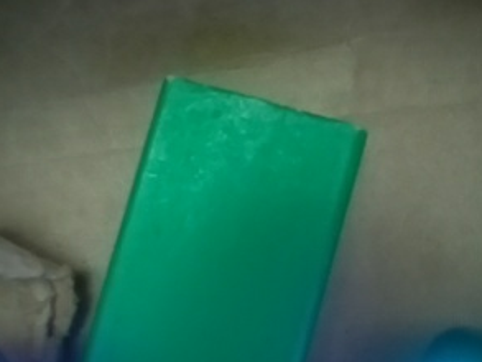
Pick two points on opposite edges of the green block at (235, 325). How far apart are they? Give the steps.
Physical span ≈ 2.7 cm
Edge pixels: (104, 287), (308, 347)
Span in the image = √((308 − 104)² + (347 − 287)²) = 213 px
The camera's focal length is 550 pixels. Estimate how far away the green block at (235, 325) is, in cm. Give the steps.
Depth = focal length × physical span ÷ span in the image = 550 × 2.7 ÷ 213 = 7.0 cm
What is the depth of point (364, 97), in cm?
8.1
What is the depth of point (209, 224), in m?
0.07
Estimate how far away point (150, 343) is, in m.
0.07
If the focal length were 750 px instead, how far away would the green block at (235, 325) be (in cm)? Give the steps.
Depth = focal length × physical span ÷ span in the image = 750 × 2.7 ÷ 213 = 9.5 cm
